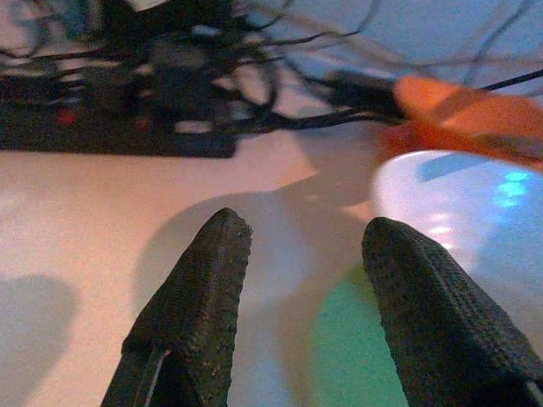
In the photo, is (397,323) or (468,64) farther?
(468,64)

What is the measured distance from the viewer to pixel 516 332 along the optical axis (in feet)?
0.194

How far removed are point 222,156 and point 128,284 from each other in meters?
0.154

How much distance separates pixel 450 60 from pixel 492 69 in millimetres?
52

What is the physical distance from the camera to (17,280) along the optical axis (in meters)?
0.191

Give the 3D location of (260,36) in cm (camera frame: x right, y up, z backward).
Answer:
(-1.6, 23.1, -48.8)

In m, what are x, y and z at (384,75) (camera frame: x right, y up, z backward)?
(0.157, 0.178, -0.487)

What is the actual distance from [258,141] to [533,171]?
0.229m

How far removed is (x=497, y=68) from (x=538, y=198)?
30.4 cm

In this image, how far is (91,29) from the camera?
16.64 inches

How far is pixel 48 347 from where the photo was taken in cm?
16.5

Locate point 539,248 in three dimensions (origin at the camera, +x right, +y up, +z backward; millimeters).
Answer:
(160, -27, -206)

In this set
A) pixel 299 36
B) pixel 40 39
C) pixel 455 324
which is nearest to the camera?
pixel 455 324

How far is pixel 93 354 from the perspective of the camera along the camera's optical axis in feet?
0.544

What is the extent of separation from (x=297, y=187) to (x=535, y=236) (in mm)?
170

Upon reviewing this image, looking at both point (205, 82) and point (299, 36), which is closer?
point (205, 82)

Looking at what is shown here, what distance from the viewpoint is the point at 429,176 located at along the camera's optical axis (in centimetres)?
21.8

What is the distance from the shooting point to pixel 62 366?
160mm

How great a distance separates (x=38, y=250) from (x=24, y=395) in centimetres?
8.8

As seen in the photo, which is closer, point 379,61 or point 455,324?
point 455,324

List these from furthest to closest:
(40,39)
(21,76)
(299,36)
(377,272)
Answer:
(299,36)
(40,39)
(21,76)
(377,272)

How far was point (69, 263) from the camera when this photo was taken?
0.672 ft

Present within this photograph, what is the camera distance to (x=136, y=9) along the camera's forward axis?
397 millimetres
